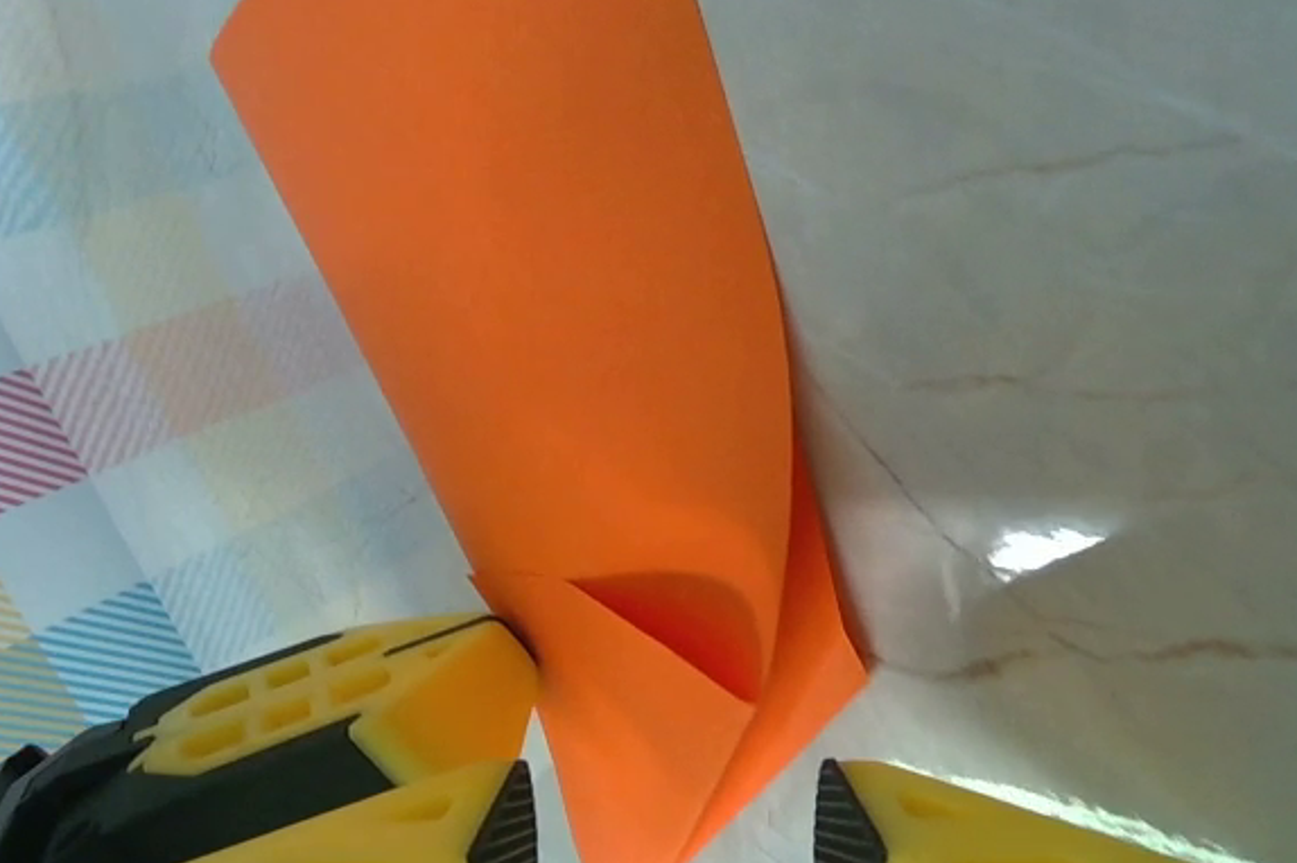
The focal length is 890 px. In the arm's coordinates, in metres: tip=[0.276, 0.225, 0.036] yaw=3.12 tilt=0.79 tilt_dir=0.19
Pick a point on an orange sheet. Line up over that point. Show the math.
Orange sheet: pixel (486, 116)
Going straight down, the gripper lands at: (819, 674)
Error right in the picture ≈ -0.052 m
Error up in the picture ≈ 0.057 m
Picture right, in the arm's axes = (cos(yaw), sin(yaw)) = (cos(3.12), sin(3.12)) = (-1.000, 0.022)
Picture up, in the arm's axes = (-sin(yaw), cos(yaw)) = (-0.022, -1.000)
Move = error right · picture right + error up · picture up = -0.052 · (-1.000, 0.022) + 0.057 · (-0.022, -1.000) = (0.051, -0.058) m
New position = tip + move = (0.276, 0.225) + (0.051, -0.058) = (0.327, 0.167) m
Distance to move = √(0.051² + (-0.058)²) = 0.077 m
Lined up before moving (within 0.02 m)? 0.077 ≥ 0.02, so no
